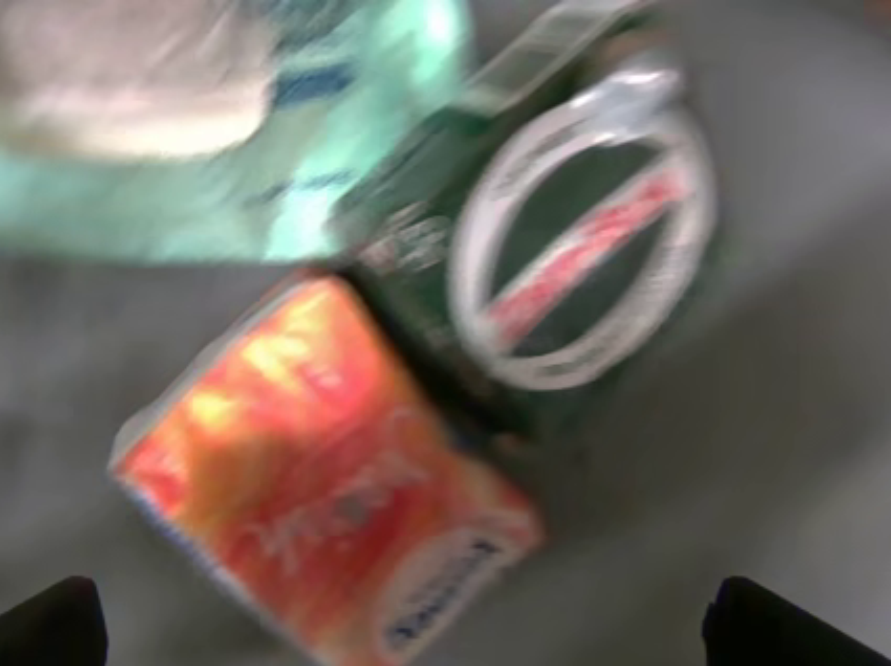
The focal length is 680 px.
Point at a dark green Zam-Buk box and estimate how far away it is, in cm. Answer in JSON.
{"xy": [527, 227], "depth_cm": 11.8}
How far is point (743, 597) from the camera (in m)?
0.09
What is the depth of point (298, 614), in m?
0.13
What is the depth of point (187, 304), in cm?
13.8
